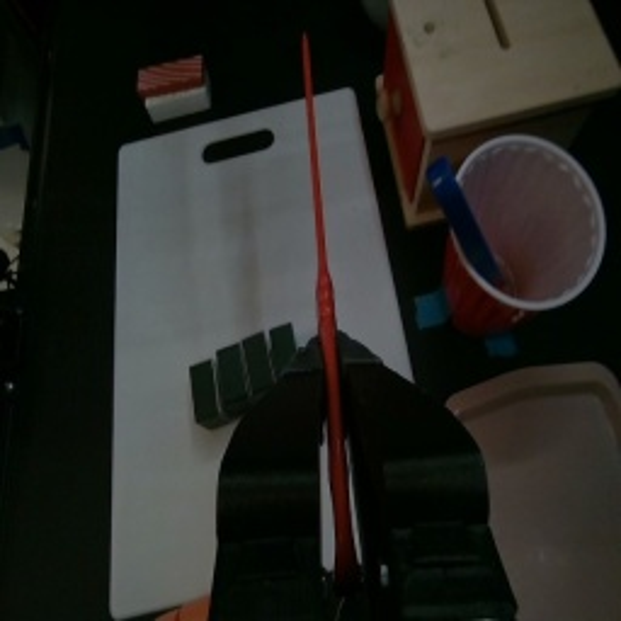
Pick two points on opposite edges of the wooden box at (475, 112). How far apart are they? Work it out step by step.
Real size ≈ 18.2 cm
Endpoints: (379, 112), (585, 112)
Size in pixels = 585 − 379 = 206 px
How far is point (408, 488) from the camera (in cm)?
7.1
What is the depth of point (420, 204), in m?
0.369
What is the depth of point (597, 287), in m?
0.352
